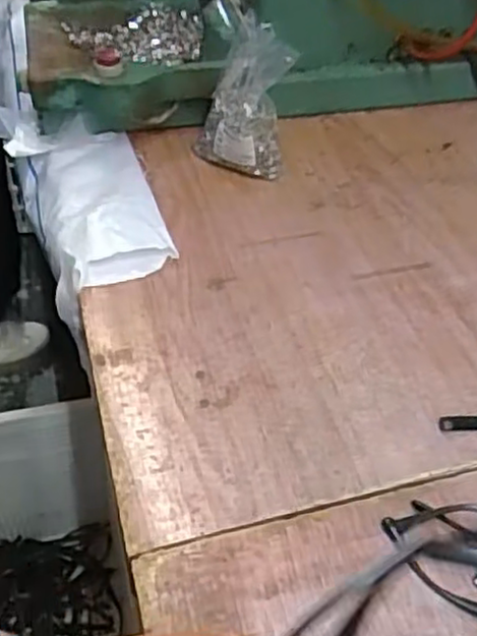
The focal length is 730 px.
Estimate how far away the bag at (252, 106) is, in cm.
59.4
